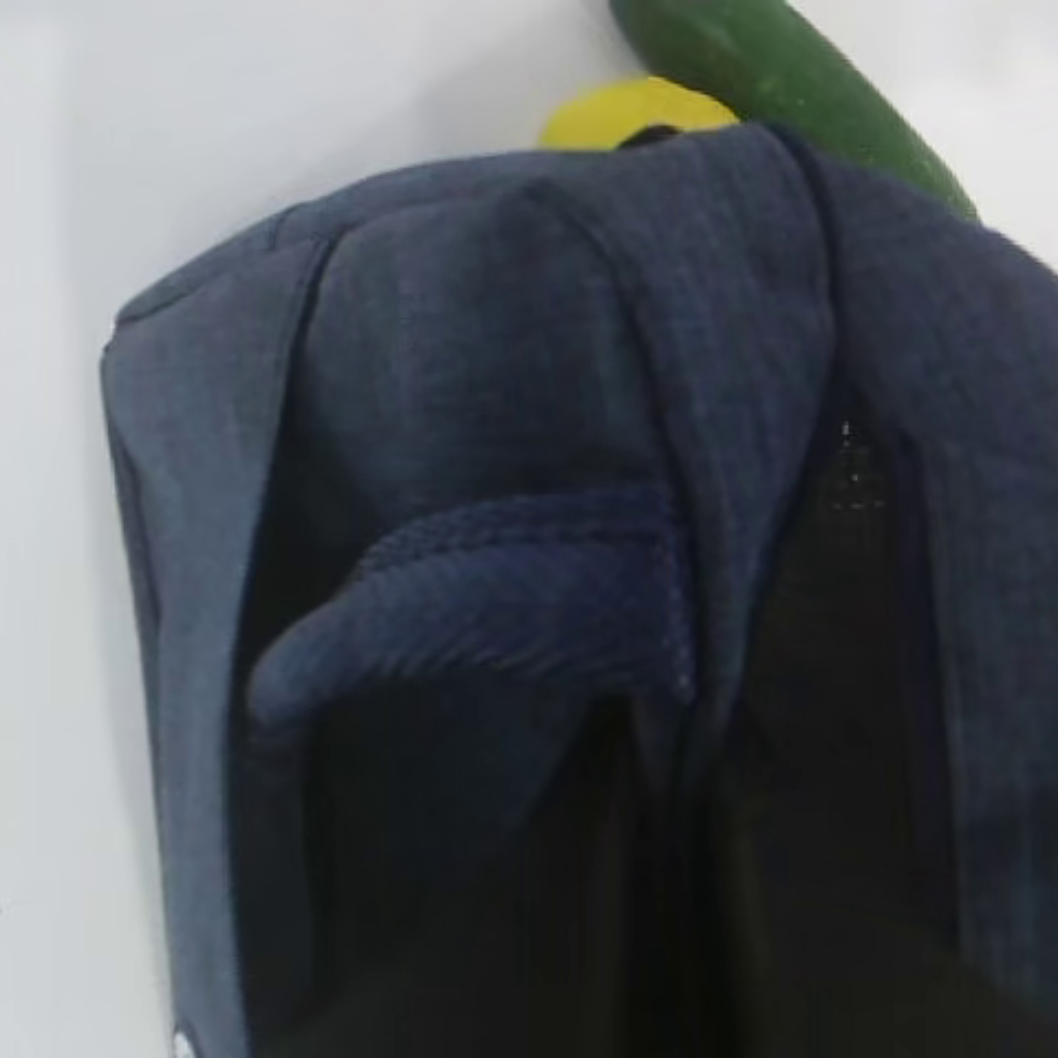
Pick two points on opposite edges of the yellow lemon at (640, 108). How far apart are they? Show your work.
True size: about 5.0 cm
Edge pixels: (542, 130), (706, 95)
Apparent size = sqrt((706 - 542)^2 + (130 - 95)^2) = 168 px
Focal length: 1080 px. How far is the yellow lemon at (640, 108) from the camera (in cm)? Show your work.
Depth = focal length * true size / apparent size = 1080 * 5.0 / 168 = 32.1 cm
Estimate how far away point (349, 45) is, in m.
0.276
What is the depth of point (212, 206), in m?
0.260
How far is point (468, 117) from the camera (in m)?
0.292
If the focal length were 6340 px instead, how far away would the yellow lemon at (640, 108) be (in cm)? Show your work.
Depth = focal length * true size / apparent size = 6340 * 5.0 / 168 = 188.7 cm
